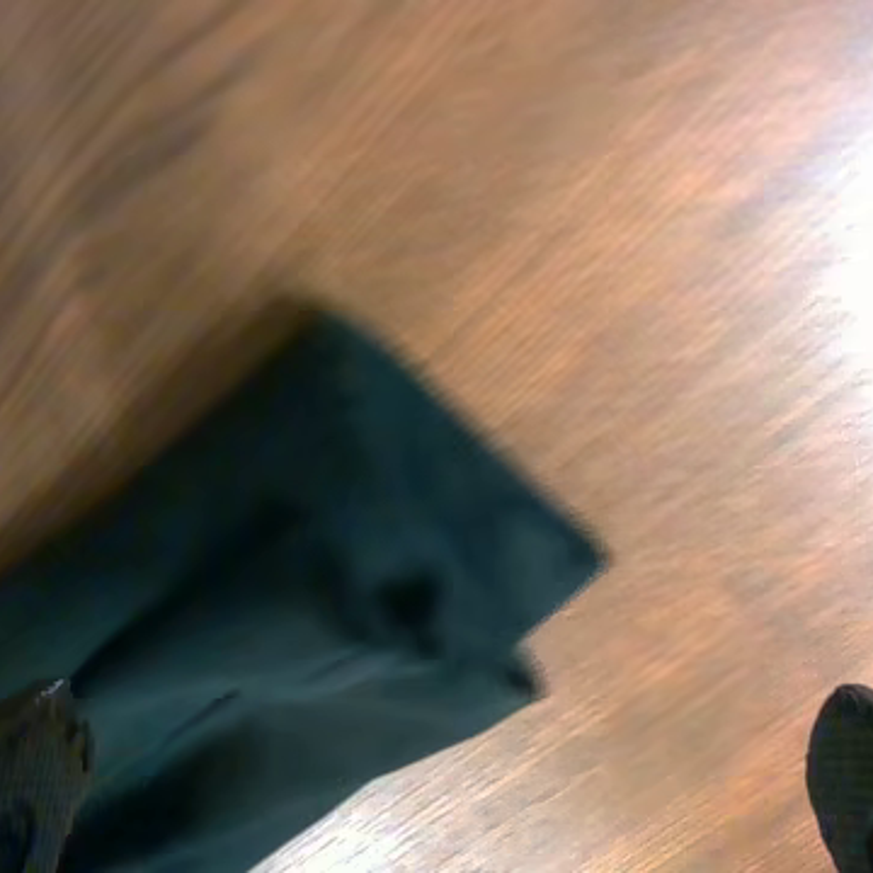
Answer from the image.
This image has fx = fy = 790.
The approach depth from the fingertips to the dark fabric seen at (284, 609) is about 0.105 m.
The TCP must translate sideways to align with the dark fabric seen at (284, 609), by 0.045 m left.
